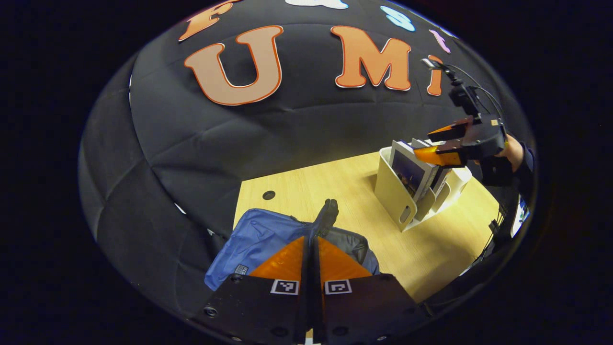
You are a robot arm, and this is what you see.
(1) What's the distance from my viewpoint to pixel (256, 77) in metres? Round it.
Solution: 0.36 m
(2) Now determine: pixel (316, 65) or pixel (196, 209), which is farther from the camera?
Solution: pixel (196, 209)
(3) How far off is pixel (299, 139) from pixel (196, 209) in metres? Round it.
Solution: 0.67 m
